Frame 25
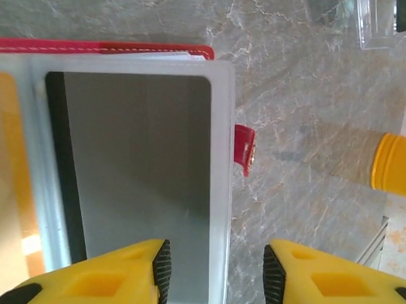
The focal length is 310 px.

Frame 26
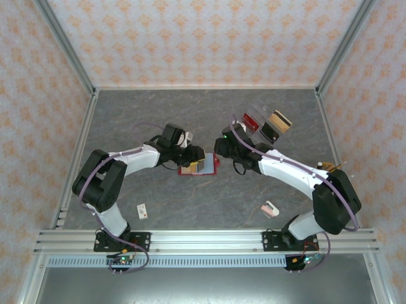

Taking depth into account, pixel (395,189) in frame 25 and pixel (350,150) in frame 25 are 15 cm apart.
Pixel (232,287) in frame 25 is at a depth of 23 cm.
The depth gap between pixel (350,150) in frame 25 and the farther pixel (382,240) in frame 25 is 29 cm.
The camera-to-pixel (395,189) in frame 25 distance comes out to 44 cm.
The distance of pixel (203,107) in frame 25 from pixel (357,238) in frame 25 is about 49 cm.
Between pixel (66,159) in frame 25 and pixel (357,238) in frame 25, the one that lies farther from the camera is pixel (357,238) in frame 25.
